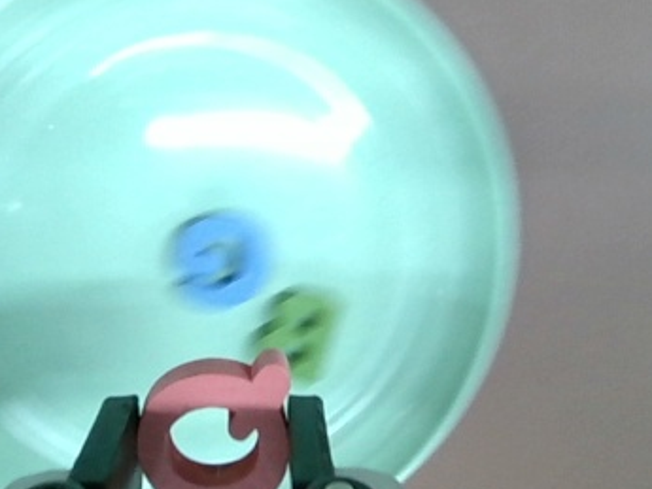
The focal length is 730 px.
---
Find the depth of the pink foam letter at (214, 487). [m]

Around 0.153 metres

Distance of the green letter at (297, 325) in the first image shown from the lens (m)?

Around 0.249 metres

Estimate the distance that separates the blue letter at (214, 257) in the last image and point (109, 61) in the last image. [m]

Around 0.070 metres

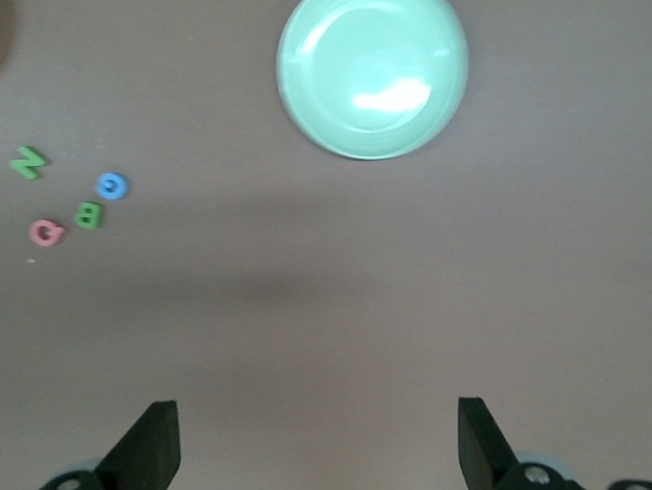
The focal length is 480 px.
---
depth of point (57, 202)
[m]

Around 0.588 metres

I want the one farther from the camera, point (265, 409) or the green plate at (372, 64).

Point (265, 409)

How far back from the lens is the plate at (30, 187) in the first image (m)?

Around 0.212 metres

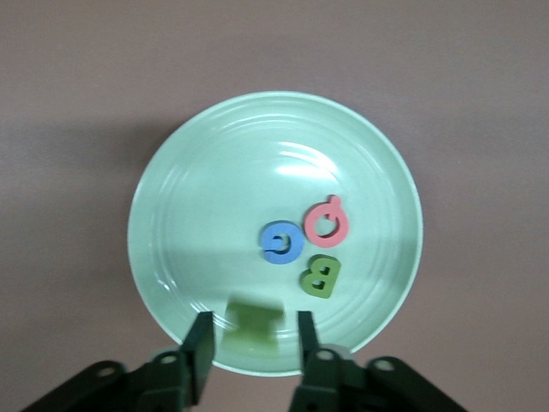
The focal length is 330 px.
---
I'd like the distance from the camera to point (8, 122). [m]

Around 0.216 metres

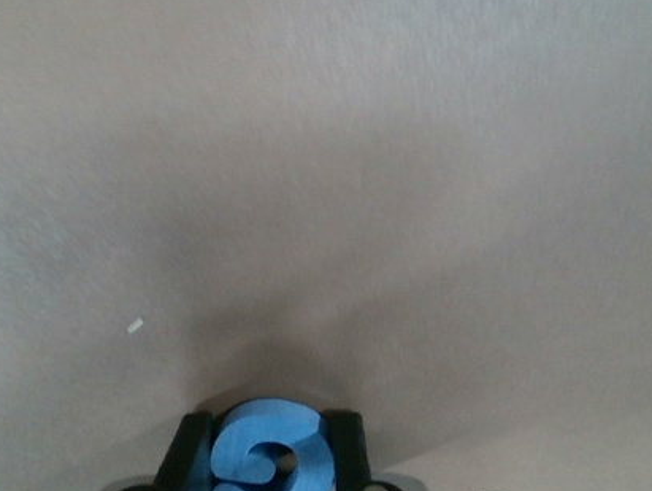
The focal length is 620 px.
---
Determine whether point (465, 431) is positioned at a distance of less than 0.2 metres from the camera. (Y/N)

Y

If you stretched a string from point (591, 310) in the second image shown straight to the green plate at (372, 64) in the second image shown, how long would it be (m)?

Around 0.388 metres

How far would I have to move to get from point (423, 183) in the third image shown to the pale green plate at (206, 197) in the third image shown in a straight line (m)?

Around 0.159 metres

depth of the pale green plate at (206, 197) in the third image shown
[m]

Around 0.227 metres

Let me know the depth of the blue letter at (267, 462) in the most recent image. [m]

Around 0.148 metres

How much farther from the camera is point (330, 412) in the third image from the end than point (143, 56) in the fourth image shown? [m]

0.471 metres

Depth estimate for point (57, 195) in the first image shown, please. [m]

Around 0.215 metres

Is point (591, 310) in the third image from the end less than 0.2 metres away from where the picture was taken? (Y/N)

N

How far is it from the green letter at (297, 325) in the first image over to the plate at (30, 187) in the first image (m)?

Around 0.097 metres

